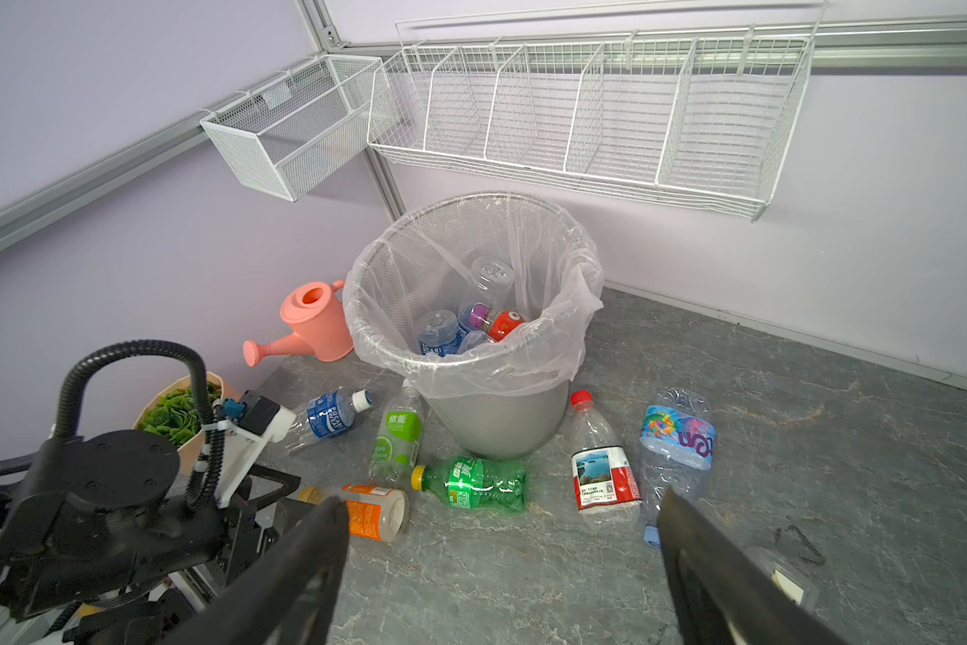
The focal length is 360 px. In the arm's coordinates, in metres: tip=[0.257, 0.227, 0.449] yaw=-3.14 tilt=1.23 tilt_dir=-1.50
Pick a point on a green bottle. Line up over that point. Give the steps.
Green bottle: at (470, 482)
Going straight down, the gripper lands at: (563, 643)
Offset right in the image ~ -0.103 m
Offset up in the image ~ 0.147 m
Image right, in the arm's axes = (cos(yaw), sin(yaw)) = (cos(-3.14), sin(-3.14)) = (-1.000, -0.002)
Image up, in the arm's axes = (-sin(yaw), cos(yaw)) = (0.002, -1.000)
Move = offset right * image right + offset up * image up = -0.103 * (-1.000, -0.002) + 0.147 * (0.002, -1.000) = (0.103, -0.147) m
Target = tip + move = (0.257, 0.227) + (0.103, -0.147) = (0.360, 0.080) m
Length of the move = sqrt(0.103**2 + (-0.147)**2) = 0.179 m
Already lined up (within 0.02 m)? 0.179 >= 0.02, so no
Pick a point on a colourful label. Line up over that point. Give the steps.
Colourful label: at (606, 485)
Going straight down, the gripper lands at: (563, 643)
Offset right in the image ~ 0.072 m
Offset up in the image ~ 0.145 m
Image right, in the arm's axes = (cos(yaw), sin(yaw)) = (cos(-3.14), sin(-3.14)) = (-1.000, -0.002)
Image up, in the arm's axes = (-sin(yaw), cos(yaw)) = (0.002, -1.000)
Move = offset right * image right + offset up * image up = 0.072 * (-1.000, -0.002) + 0.145 * (0.002, -1.000) = (-0.072, -0.145) m
Target = tip + move = (0.257, 0.227) + (-0.072, -0.145) = (0.185, 0.082) m
Length of the move = sqrt((-0.072)**2 + (-0.145)**2) = 0.162 m
Already lined up (within 0.02 m)? 0.162 >= 0.02, so no
